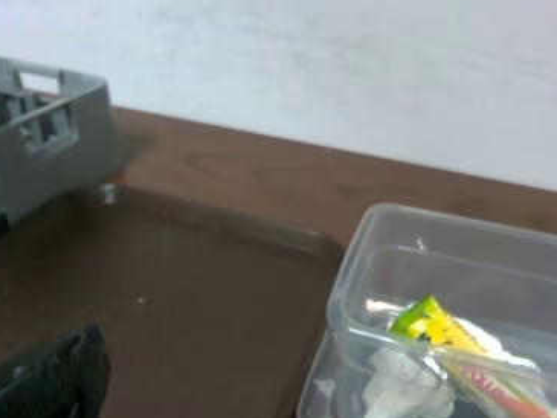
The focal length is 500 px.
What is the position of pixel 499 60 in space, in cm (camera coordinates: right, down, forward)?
(25.5, -17.2, 53.4)

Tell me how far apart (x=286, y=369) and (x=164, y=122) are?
46.7 cm

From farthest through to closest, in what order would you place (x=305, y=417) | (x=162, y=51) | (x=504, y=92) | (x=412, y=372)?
(x=162, y=51) → (x=504, y=92) → (x=305, y=417) → (x=412, y=372)

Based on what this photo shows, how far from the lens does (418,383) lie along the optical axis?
0.295 metres

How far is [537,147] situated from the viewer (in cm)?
56.4

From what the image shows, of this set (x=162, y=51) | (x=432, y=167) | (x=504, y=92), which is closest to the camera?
(x=504, y=92)

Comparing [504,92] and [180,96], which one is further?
[180,96]

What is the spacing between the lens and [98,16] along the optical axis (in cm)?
70.2

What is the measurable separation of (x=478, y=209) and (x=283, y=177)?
0.231 metres

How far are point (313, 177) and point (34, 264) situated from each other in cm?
29.9

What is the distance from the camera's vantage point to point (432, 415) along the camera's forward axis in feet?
0.971

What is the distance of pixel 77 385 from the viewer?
0.094m

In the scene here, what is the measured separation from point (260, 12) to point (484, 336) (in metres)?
0.469

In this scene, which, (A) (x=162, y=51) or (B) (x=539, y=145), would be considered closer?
(B) (x=539, y=145)

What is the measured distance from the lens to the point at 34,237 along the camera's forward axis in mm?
482

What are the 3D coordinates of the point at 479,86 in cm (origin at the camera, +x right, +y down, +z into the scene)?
(23.9, -14.6, 55.6)

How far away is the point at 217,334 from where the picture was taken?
0.382 m

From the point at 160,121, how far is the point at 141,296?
366mm

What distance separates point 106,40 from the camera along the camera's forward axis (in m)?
0.715

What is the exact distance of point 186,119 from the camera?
72.9cm

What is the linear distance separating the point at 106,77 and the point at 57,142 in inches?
10.34

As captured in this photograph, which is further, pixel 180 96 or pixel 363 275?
pixel 180 96

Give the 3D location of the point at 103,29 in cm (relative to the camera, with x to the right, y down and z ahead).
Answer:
(-24.0, -24.9, 70.9)
